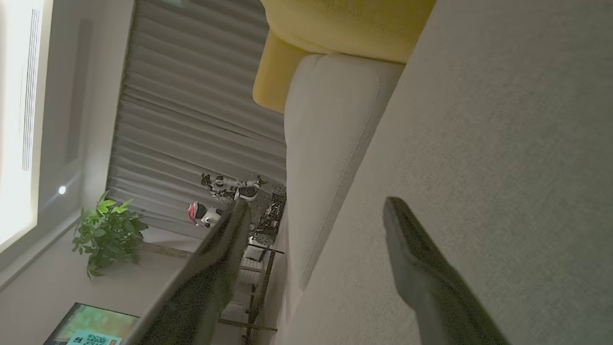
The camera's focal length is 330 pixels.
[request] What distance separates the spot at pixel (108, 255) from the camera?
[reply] 134.1 inches
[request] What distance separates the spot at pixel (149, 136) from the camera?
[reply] 155.8 inches
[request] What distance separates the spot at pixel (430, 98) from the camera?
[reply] 12.2 inches
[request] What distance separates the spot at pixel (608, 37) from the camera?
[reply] 6.1 inches
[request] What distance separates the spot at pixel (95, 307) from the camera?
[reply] 112.9 inches
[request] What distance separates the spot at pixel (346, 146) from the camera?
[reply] 26.7 inches
